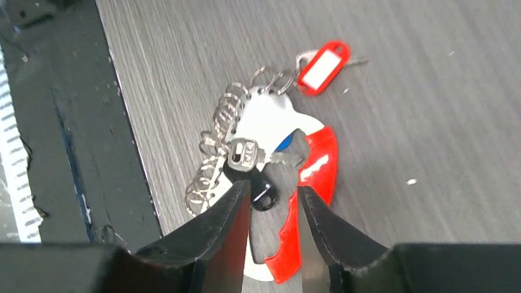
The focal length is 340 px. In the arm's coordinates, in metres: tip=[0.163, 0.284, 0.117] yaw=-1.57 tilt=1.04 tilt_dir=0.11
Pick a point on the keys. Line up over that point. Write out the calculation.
Keys: pixel (242, 152)
Going straight down, the gripper lands at: (298, 197)
Offset right in the image ≈ -0.043 m
Offset up in the image ≈ 0.034 m
Image right, in the arm's axes = (cos(yaw), sin(yaw)) = (cos(-1.57), sin(-1.57)) = (0.001, -1.000)
Image up, in the arm's axes = (-sin(yaw), cos(yaw)) = (1.000, 0.001)
Move = offset right × image right + offset up × image up = -0.043 × (0.001, -1.000) + 0.034 × (1.000, 0.001) = (0.034, 0.043) m
New position = tip + move = (0.163, 0.284) + (0.034, 0.043) = (0.197, 0.327) m
Length of the move = √(0.034² + 0.043²) = 0.055 m
Lined up already (within 0.02 m)? 0.055 ≥ 0.02, so no
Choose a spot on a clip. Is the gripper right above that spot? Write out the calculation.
Clip: pixel (316, 171)
Going straight down, the gripper lands at: (298, 197)
Offset right in the image ≈ 0.014 m
Offset up in the image ≈ 0.018 m
Image right, in the arm's axes = (cos(yaw), sin(yaw)) = (cos(-1.57), sin(-1.57)) = (0.001, -1.000)
Image up, in the arm's axes = (-sin(yaw), cos(yaw)) = (1.000, 0.001)
Move = offset right × image right + offset up × image up = 0.014 × (0.001, -1.000) + 0.018 × (1.000, 0.001) = (0.018, -0.014) m
New position = tip + move = (0.163, 0.284) + (0.018, -0.014) = (0.181, 0.270) m
Length of the move = √(0.018² + (-0.014)²) = 0.023 m
Lined up (within 0.02 m)? 0.023 ≥ 0.02, so no
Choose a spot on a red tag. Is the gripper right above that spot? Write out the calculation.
Red tag: pixel (320, 67)
Going straight down, the gripper lands at: (298, 197)
Offset right in the image ≈ 0.018 m
Offset up in the image ≈ 0.094 m
Image right, in the arm's axes = (cos(yaw), sin(yaw)) = (cos(-1.57), sin(-1.57)) = (0.001, -1.000)
Image up, in the arm's axes = (-sin(yaw), cos(yaw)) = (1.000, 0.001)
Move = offset right × image right + offset up × image up = 0.018 × (0.001, -1.000) + 0.094 × (1.000, 0.001) = (0.094, -0.018) m
New position = tip + move = (0.163, 0.284) + (0.094, -0.018) = (0.257, 0.266) m
Length of the move = √(0.094² + (-0.018)²) = 0.096 m
Lined up (within 0.02 m)? 0.096 ≥ 0.02, so no
